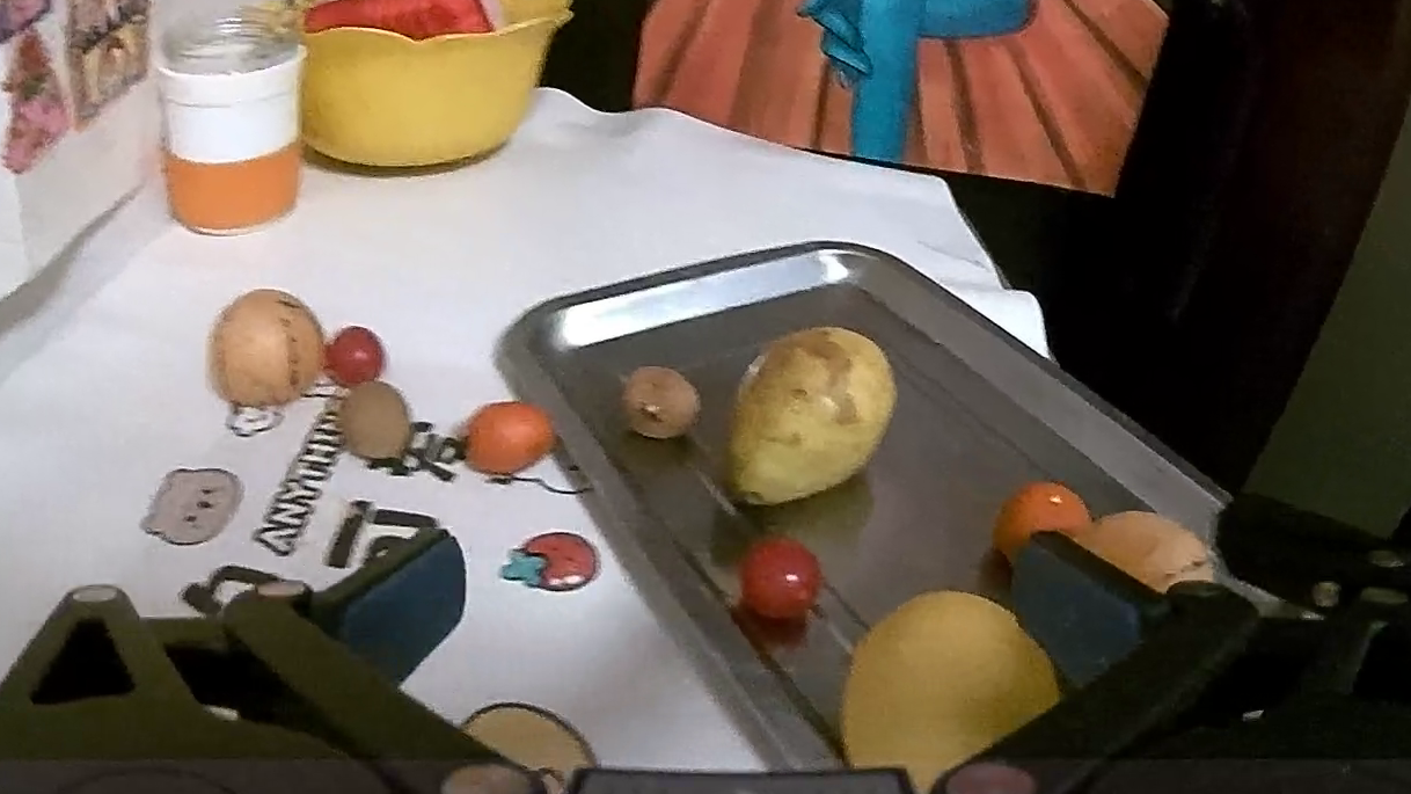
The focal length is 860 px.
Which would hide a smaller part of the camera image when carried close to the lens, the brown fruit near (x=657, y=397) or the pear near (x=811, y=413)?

the brown fruit

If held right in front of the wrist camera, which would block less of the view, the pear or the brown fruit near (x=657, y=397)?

the brown fruit

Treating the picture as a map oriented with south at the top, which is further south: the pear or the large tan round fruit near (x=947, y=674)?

the pear

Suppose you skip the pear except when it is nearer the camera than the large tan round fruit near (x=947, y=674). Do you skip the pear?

yes

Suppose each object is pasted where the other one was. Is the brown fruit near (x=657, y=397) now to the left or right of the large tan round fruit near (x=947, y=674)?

right

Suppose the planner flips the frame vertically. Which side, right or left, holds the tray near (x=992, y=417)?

right

